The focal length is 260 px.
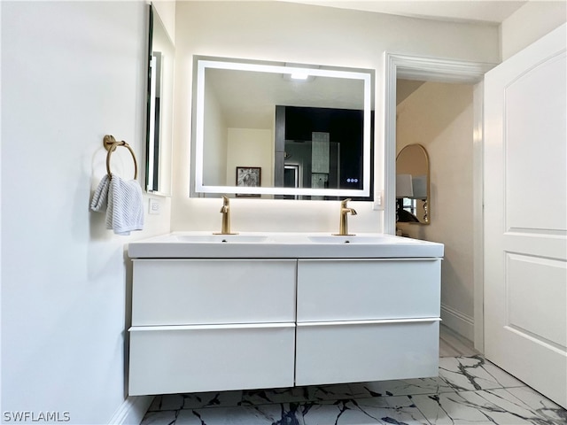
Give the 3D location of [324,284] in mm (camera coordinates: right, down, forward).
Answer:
(173, 304, 1104)

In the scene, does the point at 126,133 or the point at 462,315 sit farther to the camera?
the point at 462,315

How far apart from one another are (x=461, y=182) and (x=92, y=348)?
247cm

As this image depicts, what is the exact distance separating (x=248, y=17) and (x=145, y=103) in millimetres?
907

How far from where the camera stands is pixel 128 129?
42.4 inches

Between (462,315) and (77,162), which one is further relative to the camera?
(462,315)

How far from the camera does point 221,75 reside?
1597 millimetres

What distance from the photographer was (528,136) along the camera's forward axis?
4.85ft

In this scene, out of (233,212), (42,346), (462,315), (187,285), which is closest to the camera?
(42,346)

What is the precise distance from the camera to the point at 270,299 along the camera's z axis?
3.54 ft

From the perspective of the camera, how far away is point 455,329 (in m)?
2.13

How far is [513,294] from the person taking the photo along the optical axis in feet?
5.10

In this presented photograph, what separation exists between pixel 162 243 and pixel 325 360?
0.83 m

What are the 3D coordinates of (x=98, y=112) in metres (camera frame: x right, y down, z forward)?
(-0.61, -0.33, 0.87)

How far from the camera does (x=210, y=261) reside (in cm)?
105

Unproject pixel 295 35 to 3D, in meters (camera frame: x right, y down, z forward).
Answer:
(0.08, -1.12, 1.66)

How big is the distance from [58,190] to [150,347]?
26.5 inches

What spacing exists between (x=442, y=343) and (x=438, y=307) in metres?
1.11

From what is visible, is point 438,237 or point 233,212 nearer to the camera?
point 233,212

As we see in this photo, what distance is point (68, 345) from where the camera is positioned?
0.75m

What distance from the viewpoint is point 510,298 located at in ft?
5.16

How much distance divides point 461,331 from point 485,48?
2102mm

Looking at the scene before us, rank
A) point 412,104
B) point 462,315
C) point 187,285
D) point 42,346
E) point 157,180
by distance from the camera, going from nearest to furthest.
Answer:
point 42,346, point 187,285, point 157,180, point 462,315, point 412,104
